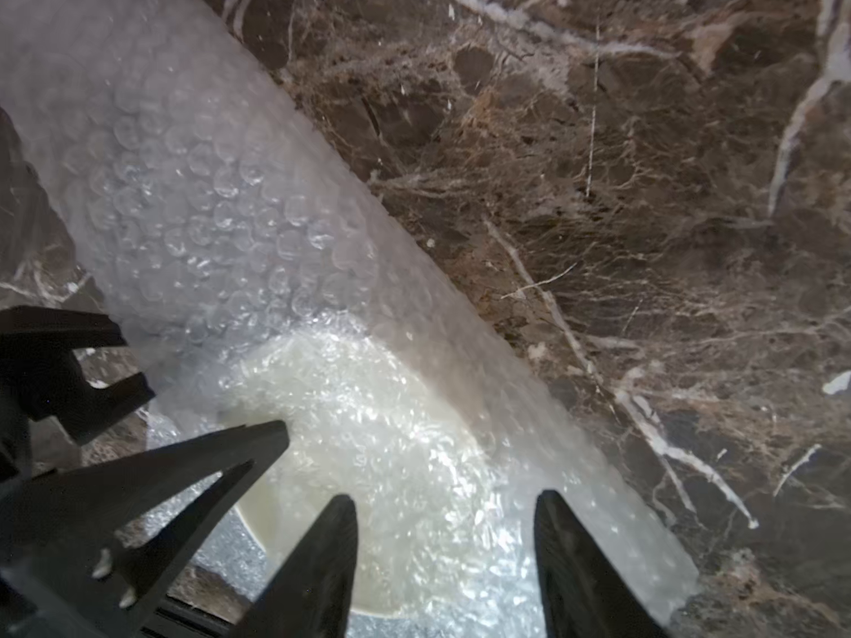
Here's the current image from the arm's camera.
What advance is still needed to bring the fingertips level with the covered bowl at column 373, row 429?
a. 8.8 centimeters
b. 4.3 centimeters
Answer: b
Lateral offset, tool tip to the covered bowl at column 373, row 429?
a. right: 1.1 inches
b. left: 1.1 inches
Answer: b
